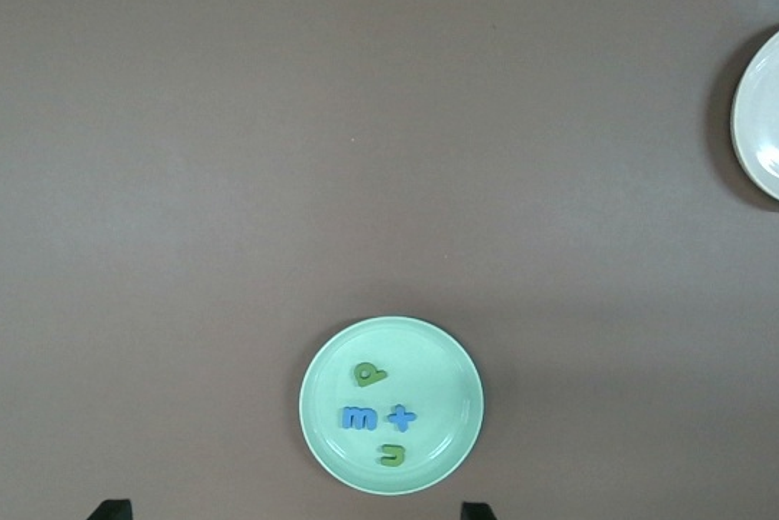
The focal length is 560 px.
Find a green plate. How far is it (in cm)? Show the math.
Pixel: (391, 403)
Edges: (300, 406), (483, 406)
Apparent size = 483 - 300 = 183 px
True size ≈ 20.0 cm
Distance from the camera = focal length × true size / apparent size = 560 × 20.0 / 183 = 61.2 cm
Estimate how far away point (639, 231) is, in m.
0.608
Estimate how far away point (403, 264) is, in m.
0.611
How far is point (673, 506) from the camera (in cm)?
64.9
